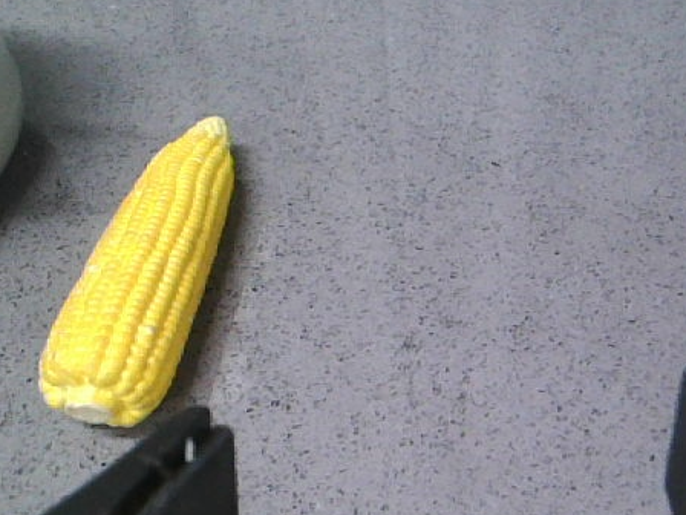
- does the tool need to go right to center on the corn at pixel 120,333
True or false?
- false
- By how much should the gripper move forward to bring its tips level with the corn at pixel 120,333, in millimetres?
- 167 millimetres.
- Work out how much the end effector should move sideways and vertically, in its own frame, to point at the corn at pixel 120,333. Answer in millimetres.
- Left by 126 millimetres; down by 64 millimetres.
